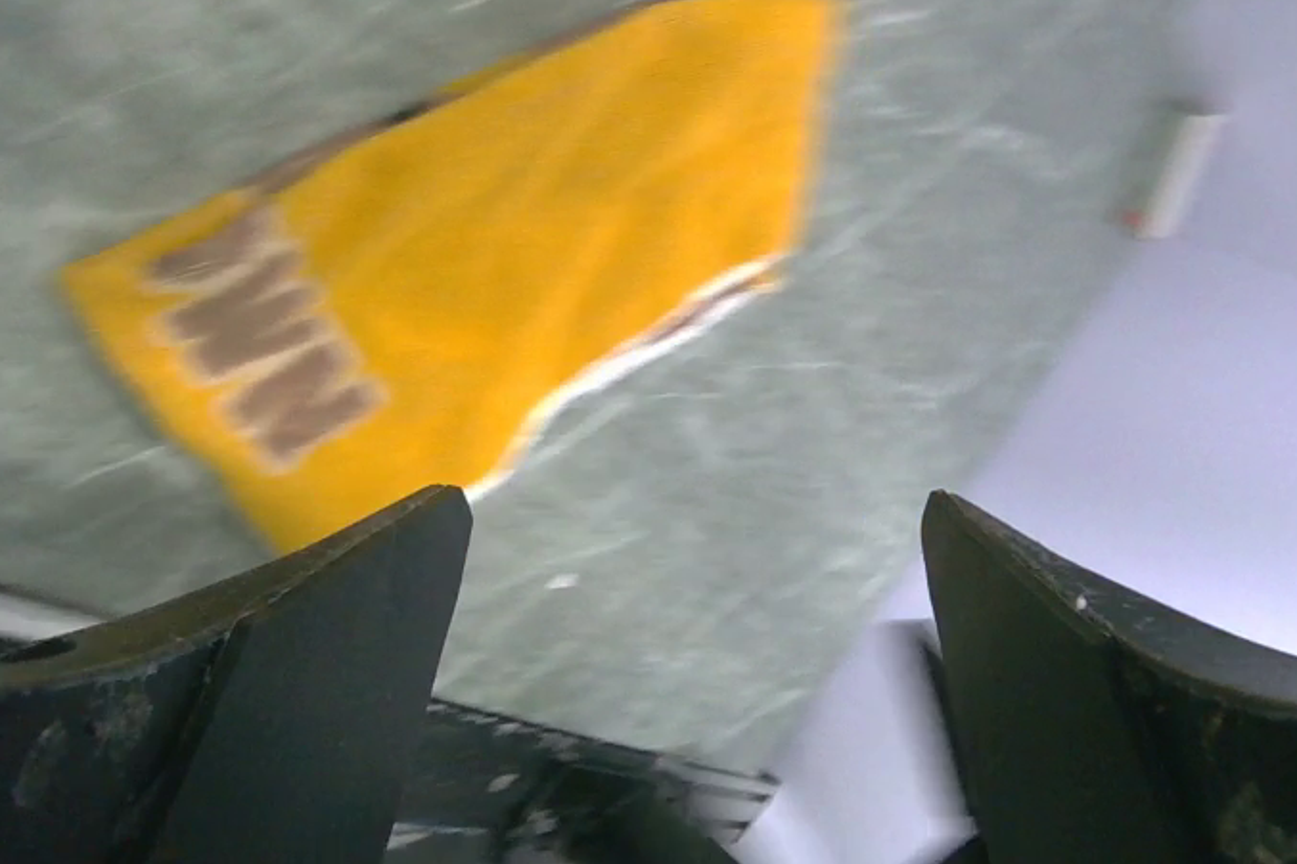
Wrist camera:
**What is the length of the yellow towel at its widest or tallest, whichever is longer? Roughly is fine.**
25 cm

